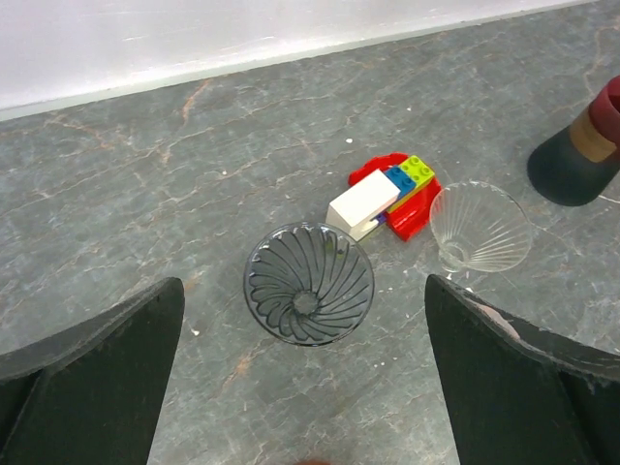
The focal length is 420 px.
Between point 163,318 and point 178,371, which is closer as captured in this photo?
point 163,318

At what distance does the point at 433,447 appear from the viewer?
14.93 inches

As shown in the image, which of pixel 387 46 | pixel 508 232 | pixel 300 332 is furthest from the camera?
pixel 387 46

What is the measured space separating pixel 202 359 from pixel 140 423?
0.303m

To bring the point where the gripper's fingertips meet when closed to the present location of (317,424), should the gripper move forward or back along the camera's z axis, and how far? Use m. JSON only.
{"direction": "forward", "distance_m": 0.232}

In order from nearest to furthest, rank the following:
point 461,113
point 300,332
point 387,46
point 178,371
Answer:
point 300,332
point 178,371
point 461,113
point 387,46

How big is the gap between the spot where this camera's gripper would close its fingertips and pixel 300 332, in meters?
0.208

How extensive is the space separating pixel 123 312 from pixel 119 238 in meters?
0.375

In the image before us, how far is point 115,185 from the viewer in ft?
1.560

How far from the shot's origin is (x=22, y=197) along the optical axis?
46.2cm

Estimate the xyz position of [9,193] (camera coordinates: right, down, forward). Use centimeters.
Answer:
(-33.7, -4.4, 46.3)

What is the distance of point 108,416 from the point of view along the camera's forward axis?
0.301 ft

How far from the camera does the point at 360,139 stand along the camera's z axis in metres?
0.524

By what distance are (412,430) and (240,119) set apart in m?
0.398

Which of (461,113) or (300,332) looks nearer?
(300,332)

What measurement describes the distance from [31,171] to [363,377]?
17.04 inches

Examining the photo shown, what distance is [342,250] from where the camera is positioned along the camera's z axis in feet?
1.247

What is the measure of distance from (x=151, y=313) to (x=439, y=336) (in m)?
0.087

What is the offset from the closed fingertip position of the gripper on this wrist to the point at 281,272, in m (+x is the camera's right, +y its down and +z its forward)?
(-0.024, 0.019, 0.243)

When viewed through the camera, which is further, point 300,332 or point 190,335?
point 190,335

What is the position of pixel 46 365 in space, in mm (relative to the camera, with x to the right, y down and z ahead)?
(-47, 24, 74)

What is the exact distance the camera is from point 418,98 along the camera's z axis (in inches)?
22.07

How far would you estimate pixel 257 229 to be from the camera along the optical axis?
46.3 centimetres

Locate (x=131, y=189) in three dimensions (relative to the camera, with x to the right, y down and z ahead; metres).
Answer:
(-0.203, -0.049, 0.474)

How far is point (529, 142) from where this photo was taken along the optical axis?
0.539 meters

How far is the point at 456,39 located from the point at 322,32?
202 mm

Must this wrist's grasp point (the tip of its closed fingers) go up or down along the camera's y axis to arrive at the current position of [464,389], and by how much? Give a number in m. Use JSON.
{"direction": "down", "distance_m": 0.023}
